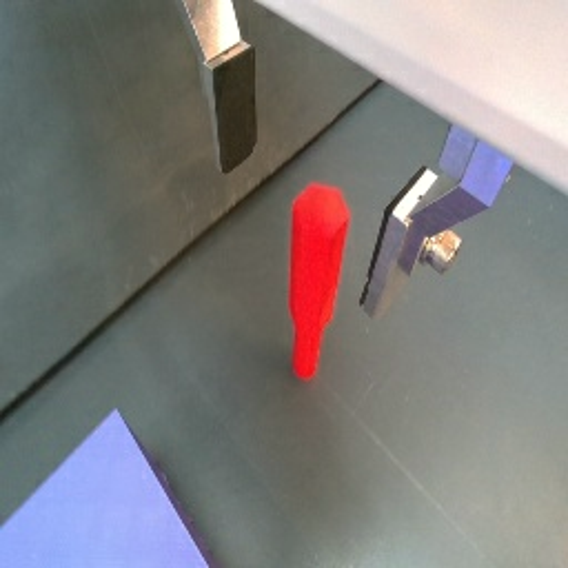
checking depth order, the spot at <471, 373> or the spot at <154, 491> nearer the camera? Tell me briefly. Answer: The spot at <154, 491> sits closer.
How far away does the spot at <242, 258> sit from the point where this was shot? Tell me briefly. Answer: Looks like 10.1 inches.
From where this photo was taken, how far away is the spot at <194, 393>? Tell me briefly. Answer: I'd estimate 8.2 inches.
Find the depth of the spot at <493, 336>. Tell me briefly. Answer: Roughly 8.9 inches from the viewpoint.
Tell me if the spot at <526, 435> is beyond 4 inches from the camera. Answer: yes
